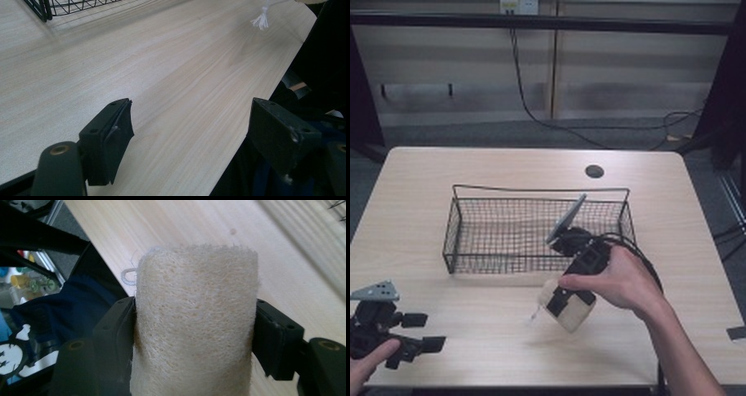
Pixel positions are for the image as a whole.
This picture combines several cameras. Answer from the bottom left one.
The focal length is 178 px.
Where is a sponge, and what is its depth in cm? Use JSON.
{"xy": [196, 322], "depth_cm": 7.2}
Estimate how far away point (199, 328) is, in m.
0.072
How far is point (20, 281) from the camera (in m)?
1.250
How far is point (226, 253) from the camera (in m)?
0.069
